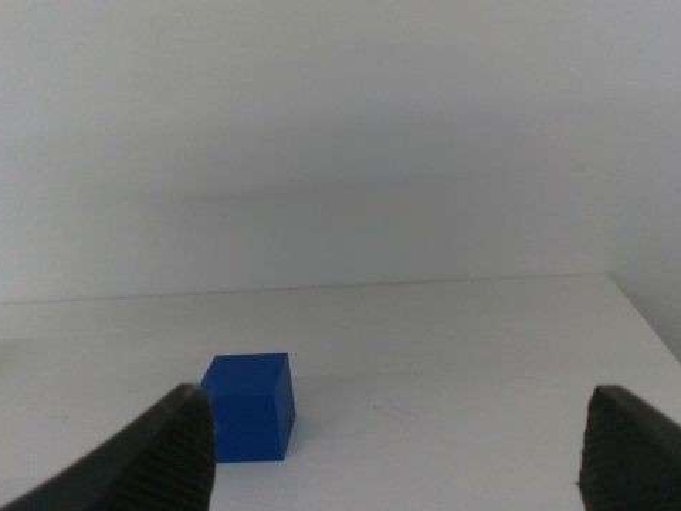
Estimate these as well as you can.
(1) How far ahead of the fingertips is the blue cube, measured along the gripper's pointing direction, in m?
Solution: 0.250 meters.
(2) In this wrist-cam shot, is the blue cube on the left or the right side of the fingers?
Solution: Easy: left.
